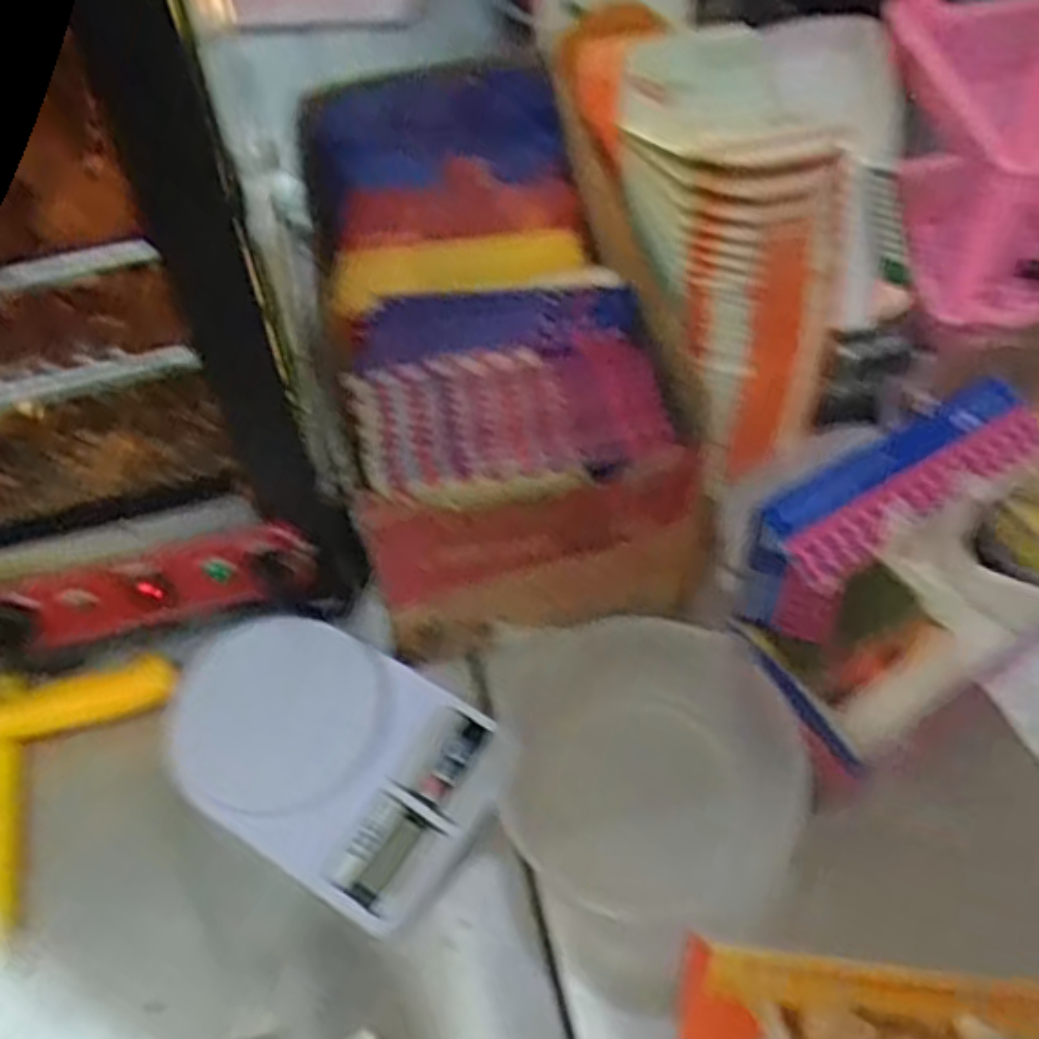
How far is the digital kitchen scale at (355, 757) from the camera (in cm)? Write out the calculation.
Opposite edges: (186, 664), (465, 850)
Real size: about 19.5 cm
Size in the image = sqrt((465 - 186)^2 + (850 - 664)^2) = 335 px
Focal length: about 1070 px
Distance = focal length * real size / size in the image = 1070 * 19.5 / 335 = 62.3 cm
